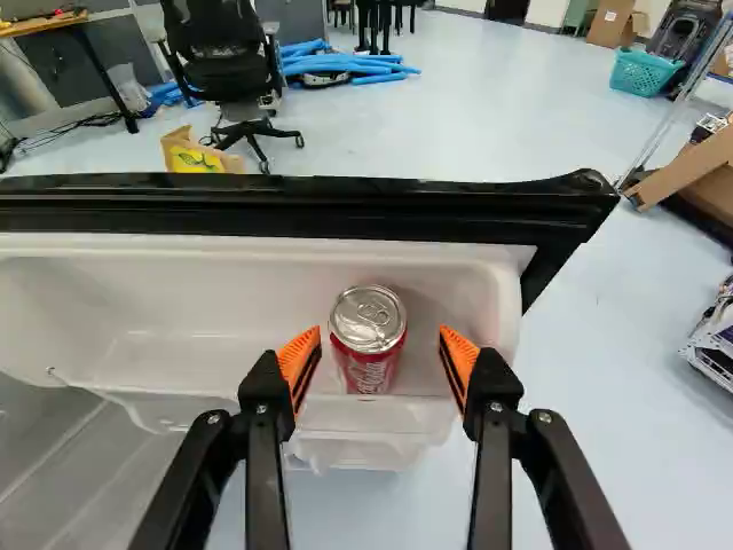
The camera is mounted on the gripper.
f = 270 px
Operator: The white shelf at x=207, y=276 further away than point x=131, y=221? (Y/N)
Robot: Y
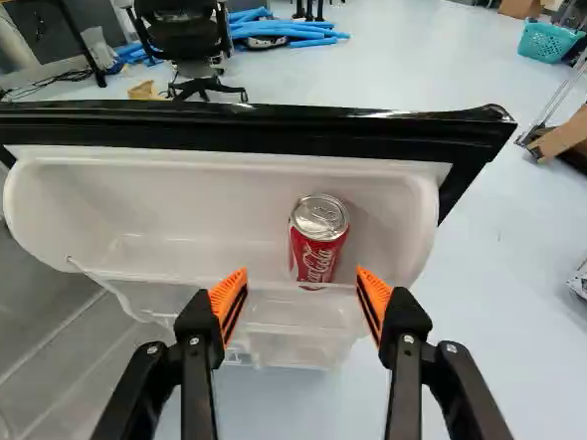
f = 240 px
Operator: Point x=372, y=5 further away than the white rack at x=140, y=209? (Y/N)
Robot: Y
